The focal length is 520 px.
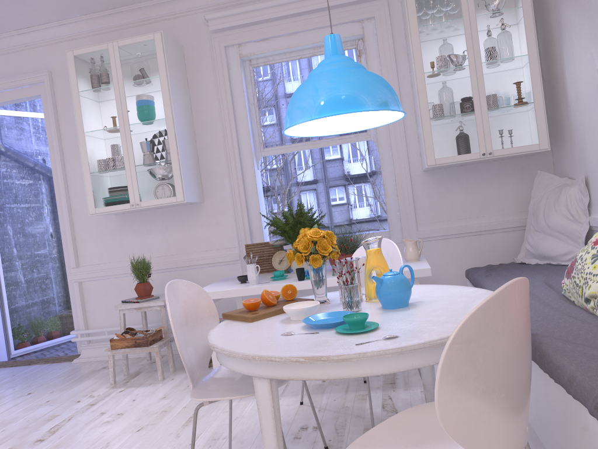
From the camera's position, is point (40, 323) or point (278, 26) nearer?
point (278, 26)

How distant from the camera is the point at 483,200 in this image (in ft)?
12.9

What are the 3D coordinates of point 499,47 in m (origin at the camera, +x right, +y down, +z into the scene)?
(1.35, -1.20, 3.50)

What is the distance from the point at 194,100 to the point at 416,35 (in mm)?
1850

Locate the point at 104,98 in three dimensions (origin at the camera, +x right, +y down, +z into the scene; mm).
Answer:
(-1514, -978, 4025)

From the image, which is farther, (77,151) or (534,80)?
(77,151)

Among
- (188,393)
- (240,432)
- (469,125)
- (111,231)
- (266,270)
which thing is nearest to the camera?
(240,432)

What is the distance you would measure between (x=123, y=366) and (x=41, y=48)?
285cm

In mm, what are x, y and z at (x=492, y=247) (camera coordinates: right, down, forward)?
(1476, 176, 3948)

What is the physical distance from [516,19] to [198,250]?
9.65 feet

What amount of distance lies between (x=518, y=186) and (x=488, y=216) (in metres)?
0.31

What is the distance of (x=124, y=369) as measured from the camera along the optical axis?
12.8 feet

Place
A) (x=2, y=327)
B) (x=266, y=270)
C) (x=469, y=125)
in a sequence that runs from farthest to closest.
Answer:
(x=2, y=327)
(x=266, y=270)
(x=469, y=125)

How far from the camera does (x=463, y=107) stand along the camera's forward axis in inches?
140

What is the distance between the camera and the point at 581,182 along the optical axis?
3303mm

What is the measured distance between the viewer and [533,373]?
6.78 ft

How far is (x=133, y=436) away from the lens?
8.87 ft

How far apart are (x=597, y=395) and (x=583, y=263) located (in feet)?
3.07

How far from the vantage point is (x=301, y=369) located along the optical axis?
1.52 m

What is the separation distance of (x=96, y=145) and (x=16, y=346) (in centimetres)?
237

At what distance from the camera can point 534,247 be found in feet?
11.6

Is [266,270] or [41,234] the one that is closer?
[266,270]

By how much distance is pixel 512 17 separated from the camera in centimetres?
348
